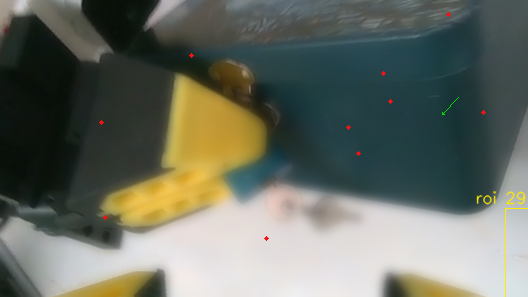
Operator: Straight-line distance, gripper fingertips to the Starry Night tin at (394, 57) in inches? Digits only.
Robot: 2.8
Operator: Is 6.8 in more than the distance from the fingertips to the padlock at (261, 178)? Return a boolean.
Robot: True
